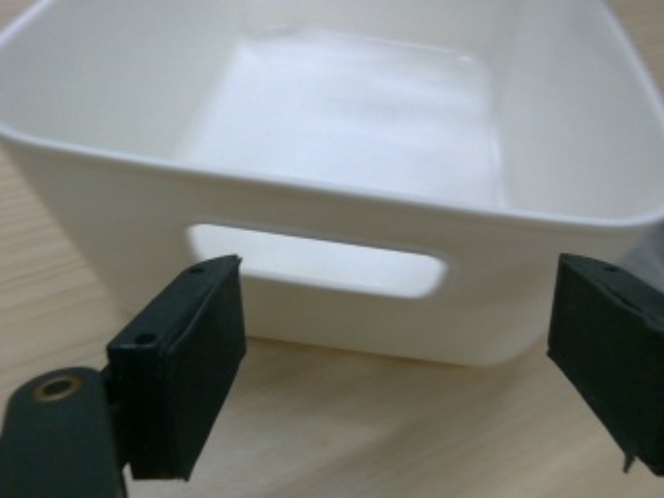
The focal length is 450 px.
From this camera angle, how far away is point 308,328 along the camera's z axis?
170mm

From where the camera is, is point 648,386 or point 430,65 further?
point 430,65

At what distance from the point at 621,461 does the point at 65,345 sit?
0.216m

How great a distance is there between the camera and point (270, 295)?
15.1 centimetres

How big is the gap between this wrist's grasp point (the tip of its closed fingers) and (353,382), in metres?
0.077

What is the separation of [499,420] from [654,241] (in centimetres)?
14.6

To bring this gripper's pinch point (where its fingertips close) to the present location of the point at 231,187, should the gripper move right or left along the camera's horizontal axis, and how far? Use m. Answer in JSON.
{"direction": "left", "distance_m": 0.039}

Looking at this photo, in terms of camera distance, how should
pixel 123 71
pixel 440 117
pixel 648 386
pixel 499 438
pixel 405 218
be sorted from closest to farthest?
pixel 648 386 → pixel 405 218 → pixel 499 438 → pixel 123 71 → pixel 440 117

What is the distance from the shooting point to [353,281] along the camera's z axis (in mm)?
201

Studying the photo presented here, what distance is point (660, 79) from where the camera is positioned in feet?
1.161

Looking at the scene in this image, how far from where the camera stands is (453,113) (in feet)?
0.946

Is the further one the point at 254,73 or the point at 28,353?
the point at 254,73

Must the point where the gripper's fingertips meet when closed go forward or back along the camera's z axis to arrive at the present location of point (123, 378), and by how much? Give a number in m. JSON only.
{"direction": "back", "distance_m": 0.047}

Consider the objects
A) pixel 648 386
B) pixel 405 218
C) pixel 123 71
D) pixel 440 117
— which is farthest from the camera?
pixel 440 117

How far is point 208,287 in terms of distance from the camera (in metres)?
0.082

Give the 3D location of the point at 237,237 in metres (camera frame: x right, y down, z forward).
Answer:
(-0.043, -0.005, 0.212)

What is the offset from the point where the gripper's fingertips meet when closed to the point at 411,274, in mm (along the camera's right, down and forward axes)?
(19, 4, 93)

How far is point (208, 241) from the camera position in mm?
209

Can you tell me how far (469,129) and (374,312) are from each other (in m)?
0.176

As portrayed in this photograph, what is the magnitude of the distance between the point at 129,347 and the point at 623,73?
0.641ft

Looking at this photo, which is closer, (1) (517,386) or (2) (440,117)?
(1) (517,386)

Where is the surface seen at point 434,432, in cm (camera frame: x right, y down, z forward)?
(3.8, 6.8, 16.4)

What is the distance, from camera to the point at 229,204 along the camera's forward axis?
4.08 inches

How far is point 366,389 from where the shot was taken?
0.173 metres

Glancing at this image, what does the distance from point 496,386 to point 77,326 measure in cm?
16.9

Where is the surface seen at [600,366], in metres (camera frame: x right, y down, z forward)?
(0.048, 0.021, 0.078)

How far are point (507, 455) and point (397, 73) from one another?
249mm
